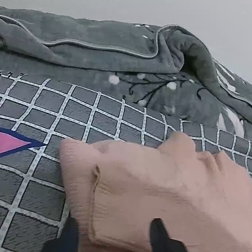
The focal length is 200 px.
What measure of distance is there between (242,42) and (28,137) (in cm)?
85.7

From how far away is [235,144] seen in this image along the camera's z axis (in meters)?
0.388

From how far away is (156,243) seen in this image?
0.291 feet

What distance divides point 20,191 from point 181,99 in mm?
326

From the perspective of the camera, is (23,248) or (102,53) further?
(102,53)

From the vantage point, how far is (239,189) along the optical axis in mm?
267

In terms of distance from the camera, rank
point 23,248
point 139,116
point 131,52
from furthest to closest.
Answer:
point 131,52, point 139,116, point 23,248

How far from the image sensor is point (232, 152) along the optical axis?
0.383 meters

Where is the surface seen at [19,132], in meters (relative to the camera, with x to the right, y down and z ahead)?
(-0.123, 0.003, 0.209)

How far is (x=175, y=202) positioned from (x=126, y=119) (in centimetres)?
18.0

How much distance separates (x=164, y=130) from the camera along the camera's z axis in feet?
1.134

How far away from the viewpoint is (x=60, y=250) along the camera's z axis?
0.071 meters

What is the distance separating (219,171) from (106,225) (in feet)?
0.779

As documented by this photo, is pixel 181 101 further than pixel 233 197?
Yes

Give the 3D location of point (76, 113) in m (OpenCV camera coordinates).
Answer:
(-0.070, -0.019, 0.276)

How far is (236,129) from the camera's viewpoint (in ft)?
1.328

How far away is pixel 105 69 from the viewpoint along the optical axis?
1.185ft
